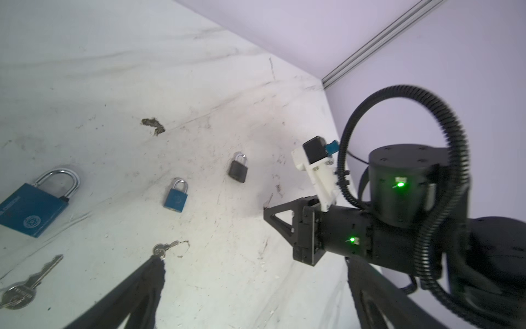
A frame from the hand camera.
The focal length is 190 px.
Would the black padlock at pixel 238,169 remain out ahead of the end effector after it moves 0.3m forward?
No.

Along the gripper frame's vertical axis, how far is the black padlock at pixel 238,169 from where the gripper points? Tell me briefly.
Shift 0.072m down.

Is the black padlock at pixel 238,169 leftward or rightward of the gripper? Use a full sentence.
To bring the tool in line with the black padlock at pixel 238,169, nudge it left.

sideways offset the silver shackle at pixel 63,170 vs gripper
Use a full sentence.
Seen from the wrist camera, the silver shackle at pixel 63,170 is offset from the fingertips by 0.209m to the left.

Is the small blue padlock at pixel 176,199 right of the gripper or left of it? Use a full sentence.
To reach the small blue padlock at pixel 176,199, the hand has to go left.

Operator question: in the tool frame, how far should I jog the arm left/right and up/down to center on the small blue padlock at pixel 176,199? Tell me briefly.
Move the gripper 0.110m to the left and 0.068m down.

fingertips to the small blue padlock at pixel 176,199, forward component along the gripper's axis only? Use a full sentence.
The approach-axis offset between the TCP and the small blue padlock at pixel 176,199 is 0.145m.

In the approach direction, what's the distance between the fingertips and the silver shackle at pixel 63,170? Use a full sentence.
Along the gripper's pointing direction, the silver shackle at pixel 63,170 lies ahead of the fingertips by 0.116m.

